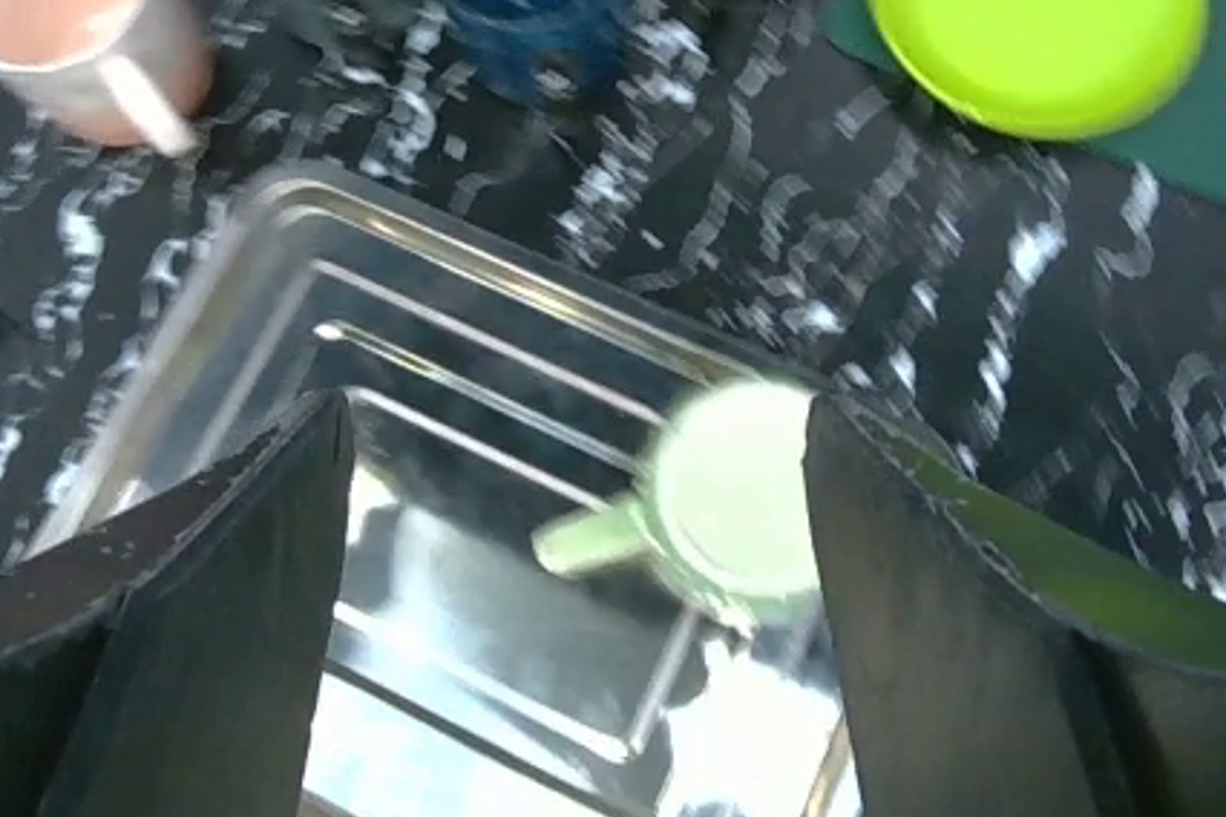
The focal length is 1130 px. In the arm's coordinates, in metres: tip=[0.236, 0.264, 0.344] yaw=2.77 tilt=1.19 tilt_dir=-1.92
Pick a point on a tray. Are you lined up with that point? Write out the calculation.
Tray: at (568, 766)
Spot straight below the gripper: (641, 576)
Error right in the image ≈ -0.031 m
Error up in the image ≈ -0.073 m
Image right, in the arm's axes = (cos(yaw), sin(yaw)) = (cos(2.77), sin(2.77)) = (-0.932, 0.363)
Image up, in the arm's axes = (-sin(yaw), cos(yaw)) = (-0.363, -0.932)
Move = error right × image right + error up × image up = -0.031 × (-0.932, 0.363) + (-0.073) × (-0.363, -0.932) = (0.055, 0.057) m
Goal = tip + move = (0.236, 0.264) + (0.055, 0.057) = (0.291, 0.321) m
Length of the move = √(0.055² + 0.057²) = 0.079 m
Lined up (within 0.02 m)? 0.079 ≥ 0.02, so no
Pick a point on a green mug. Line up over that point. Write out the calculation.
Green mug: at (709, 519)
Spot straight below the gripper: (641, 576)
Error right in the image ≈ 0.026 m
Error up in the image ≈ 0.013 m
Image right, in the arm's axes = (cos(yaw), sin(yaw)) = (cos(2.77), sin(2.77)) = (-0.932, 0.363)
Image up, in the arm's axes = (-sin(yaw), cos(yaw)) = (-0.363, -0.932)
Move = error right × image right + error up × image up = 0.026 × (-0.932, 0.363) + 0.013 × (-0.363, -0.932) = (-0.029, -0.003) m
Goal = tip + move = (0.236, 0.264) + (-0.029, -0.003) = (0.207, 0.261) m
Length of the move = √((-0.029)² + (-0.003)²) = 0.029 m
Lined up already (within 0.02 m)? 0.029 ≥ 0.02, so no
